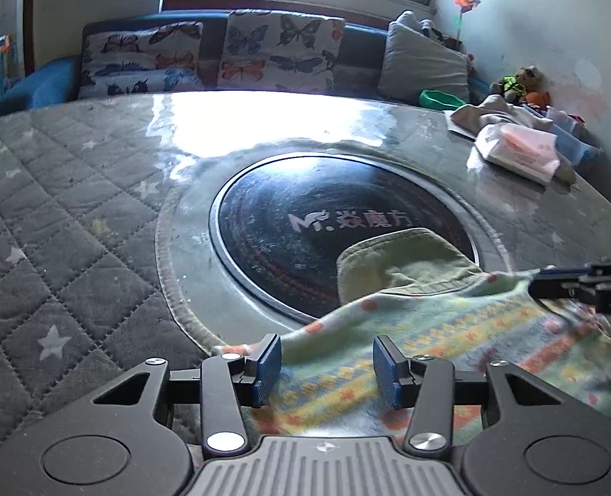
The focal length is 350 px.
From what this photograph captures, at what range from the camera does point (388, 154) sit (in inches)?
16.14

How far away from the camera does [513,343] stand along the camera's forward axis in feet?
0.597

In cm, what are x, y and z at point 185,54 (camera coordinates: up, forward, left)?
(94.7, 143.5, 60.0)

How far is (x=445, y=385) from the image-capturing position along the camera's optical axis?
0.269 feet

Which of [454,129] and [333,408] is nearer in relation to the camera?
[333,408]

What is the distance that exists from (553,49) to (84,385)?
2359 millimetres

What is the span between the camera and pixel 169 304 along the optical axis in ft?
0.650

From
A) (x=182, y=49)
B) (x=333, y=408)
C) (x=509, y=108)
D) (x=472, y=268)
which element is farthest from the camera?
(x=182, y=49)

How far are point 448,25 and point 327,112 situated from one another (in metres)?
2.561

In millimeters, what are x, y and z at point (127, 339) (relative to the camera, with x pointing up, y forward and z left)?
(-51, 175, 103)

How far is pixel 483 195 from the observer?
0.376 meters

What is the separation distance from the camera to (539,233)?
335mm

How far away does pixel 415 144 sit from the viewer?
0.456 metres

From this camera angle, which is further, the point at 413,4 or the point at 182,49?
the point at 413,4

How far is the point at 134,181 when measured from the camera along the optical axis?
0.953 ft

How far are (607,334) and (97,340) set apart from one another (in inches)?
15.20

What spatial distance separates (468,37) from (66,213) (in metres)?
2.737

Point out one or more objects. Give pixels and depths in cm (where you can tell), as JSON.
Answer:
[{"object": "pale green cuff", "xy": [399, 264], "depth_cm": 24.7}, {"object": "black round plate", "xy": [278, 229], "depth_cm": 27.1}, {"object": "pink-and-white tissue pack", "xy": [518, 149], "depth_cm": 43.6}, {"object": "small patterned garment", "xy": [442, 350]}, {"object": "table", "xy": [69, 234], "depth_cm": 22.7}]
